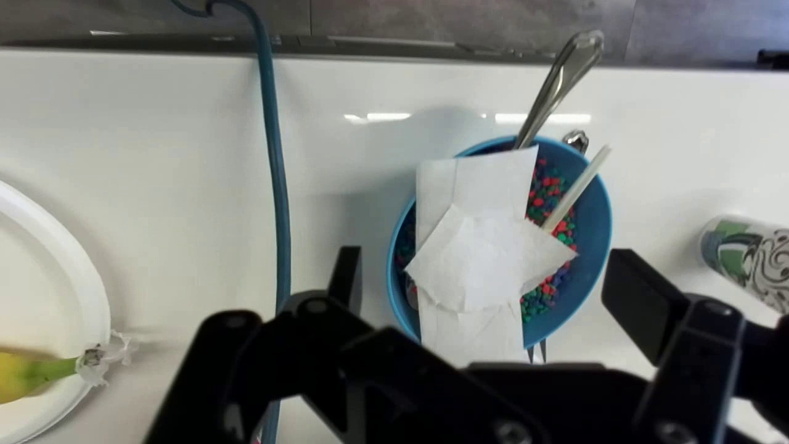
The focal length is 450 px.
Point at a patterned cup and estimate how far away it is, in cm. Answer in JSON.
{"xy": [743, 253], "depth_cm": 40.8}
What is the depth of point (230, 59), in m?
0.28
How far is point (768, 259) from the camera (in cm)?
38.2
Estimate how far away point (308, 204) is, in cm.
33.0
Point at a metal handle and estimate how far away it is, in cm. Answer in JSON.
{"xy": [558, 87], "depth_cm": 26.6}
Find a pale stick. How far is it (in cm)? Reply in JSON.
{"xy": [576, 187], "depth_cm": 30.9}
